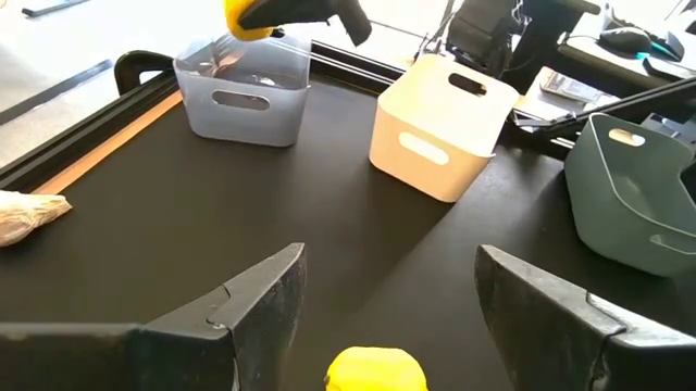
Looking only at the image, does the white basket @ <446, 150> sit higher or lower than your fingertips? Higher
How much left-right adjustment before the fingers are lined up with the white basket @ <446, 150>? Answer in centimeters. 8.6 centimeters to the right
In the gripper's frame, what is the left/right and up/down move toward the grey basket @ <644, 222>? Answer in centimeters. 27.5 centimeters to the right, then 8.2 centimeters down
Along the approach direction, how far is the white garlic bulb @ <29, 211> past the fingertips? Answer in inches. 5.8 inches
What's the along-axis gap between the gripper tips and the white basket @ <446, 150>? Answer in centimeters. 25.7 centimeters
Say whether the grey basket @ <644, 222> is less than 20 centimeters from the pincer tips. No
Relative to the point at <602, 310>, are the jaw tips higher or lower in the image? Higher
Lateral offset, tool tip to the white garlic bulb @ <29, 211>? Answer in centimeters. 25.3 centimeters to the left
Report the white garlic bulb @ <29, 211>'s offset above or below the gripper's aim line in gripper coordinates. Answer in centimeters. 4.3 centimeters down
